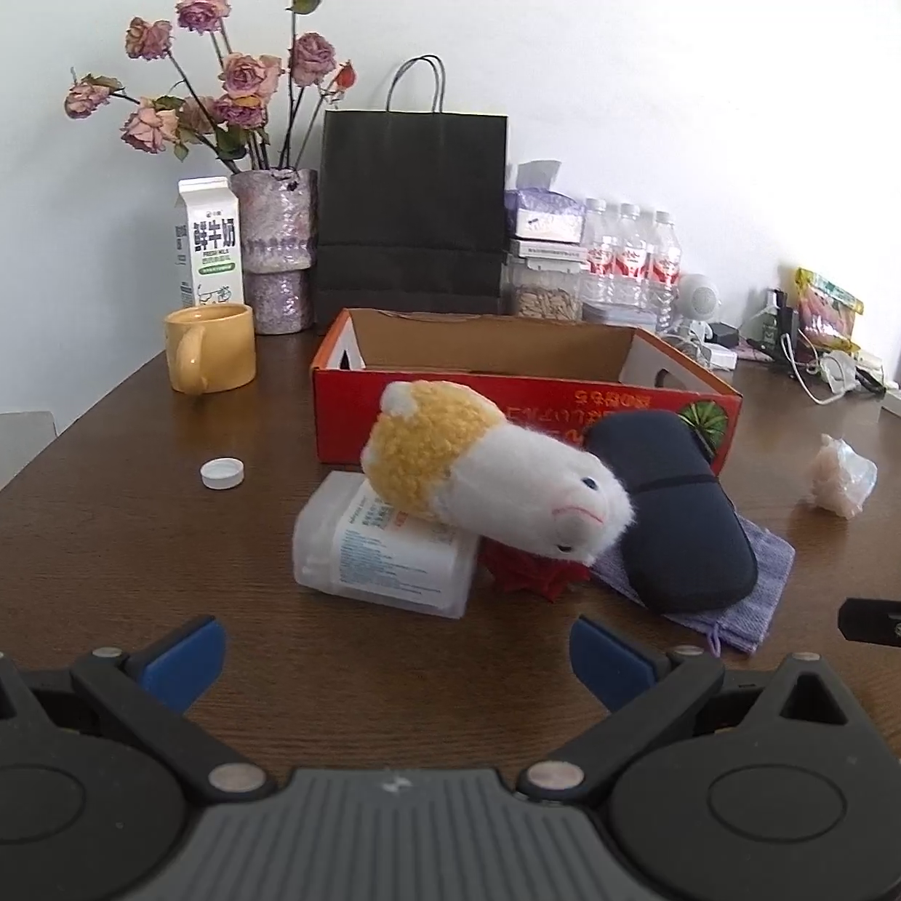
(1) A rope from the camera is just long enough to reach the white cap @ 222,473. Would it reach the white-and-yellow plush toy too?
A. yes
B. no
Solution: A. yes
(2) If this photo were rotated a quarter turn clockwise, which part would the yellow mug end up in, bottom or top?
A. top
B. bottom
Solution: A. top
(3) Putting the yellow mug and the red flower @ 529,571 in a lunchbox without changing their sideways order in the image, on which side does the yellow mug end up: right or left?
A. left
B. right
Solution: A. left
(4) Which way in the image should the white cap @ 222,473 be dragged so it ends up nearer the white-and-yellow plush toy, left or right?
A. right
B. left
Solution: A. right
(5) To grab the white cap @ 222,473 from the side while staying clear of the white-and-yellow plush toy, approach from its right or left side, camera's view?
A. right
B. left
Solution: B. left
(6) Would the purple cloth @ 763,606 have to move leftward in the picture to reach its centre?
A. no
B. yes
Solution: B. yes
